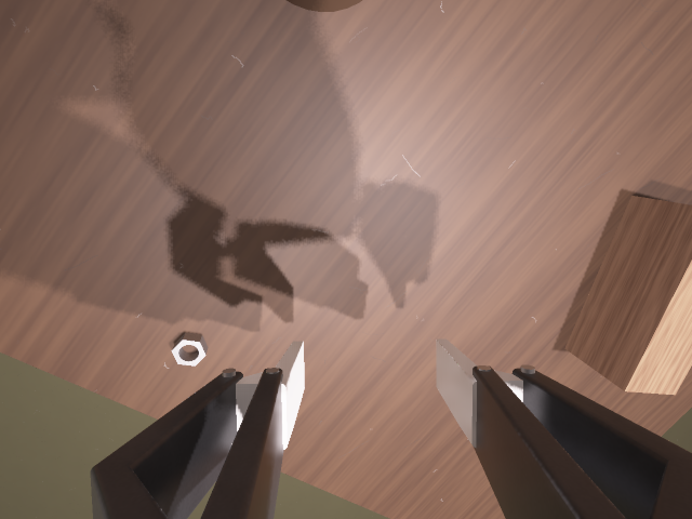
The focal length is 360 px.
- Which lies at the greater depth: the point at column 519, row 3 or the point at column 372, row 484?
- The point at column 372, row 484.
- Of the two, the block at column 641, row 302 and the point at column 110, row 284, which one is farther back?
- The block at column 641, row 302.
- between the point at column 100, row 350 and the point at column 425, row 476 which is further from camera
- The point at column 425, row 476.
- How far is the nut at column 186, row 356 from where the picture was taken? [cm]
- Approx. 21.0 cm.
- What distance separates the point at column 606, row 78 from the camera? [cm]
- Approx. 21.2 cm.
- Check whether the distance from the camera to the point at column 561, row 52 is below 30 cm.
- Yes.
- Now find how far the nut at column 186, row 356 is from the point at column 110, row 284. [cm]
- Approx. 5.7 cm.
